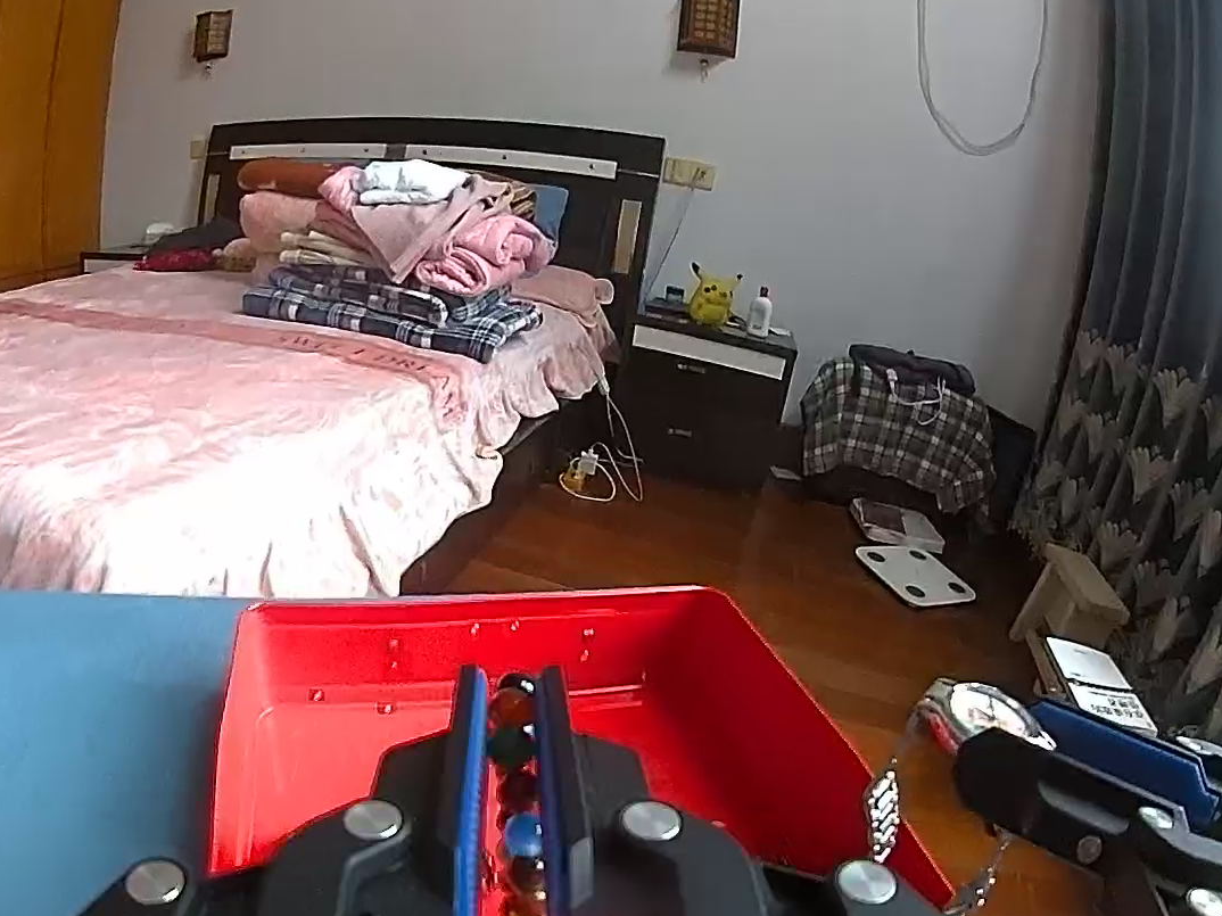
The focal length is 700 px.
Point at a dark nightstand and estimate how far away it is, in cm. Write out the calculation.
Pixel: (698, 396)
Edges: (615, 383), (781, 414)
Size in the image = √((781 - 615)² + (414 - 383)²) = 169 px
Actual size ≈ 49.3 cm
Depth = focal length × actual size / size in the image = 700 × 49.3 / 169 = 204.2 cm
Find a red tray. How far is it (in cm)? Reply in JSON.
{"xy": [673, 674], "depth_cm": 37.4}
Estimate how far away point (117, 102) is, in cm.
266.3
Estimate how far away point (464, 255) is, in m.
1.253
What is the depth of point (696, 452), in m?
1.998
